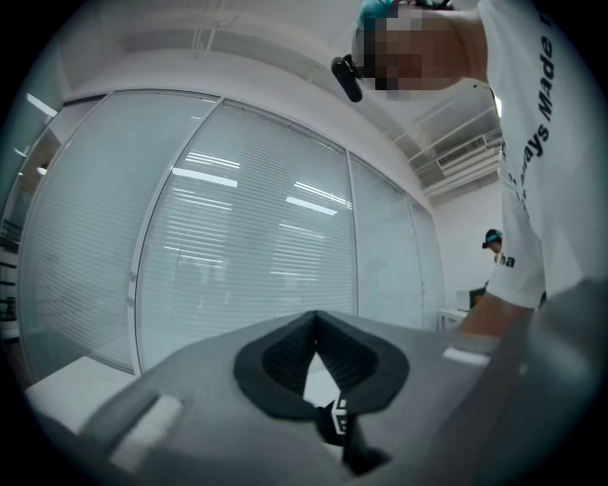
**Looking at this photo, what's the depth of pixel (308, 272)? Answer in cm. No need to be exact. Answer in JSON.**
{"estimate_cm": 88}

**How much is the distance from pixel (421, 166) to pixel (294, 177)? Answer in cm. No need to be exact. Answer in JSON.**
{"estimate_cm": 345}

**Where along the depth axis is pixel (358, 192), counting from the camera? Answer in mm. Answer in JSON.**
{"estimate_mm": 1343}

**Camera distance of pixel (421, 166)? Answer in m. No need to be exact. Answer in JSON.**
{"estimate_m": 2.58}

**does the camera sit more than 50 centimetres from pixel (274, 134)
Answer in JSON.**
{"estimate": true}

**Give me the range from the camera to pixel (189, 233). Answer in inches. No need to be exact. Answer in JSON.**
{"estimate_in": 24}

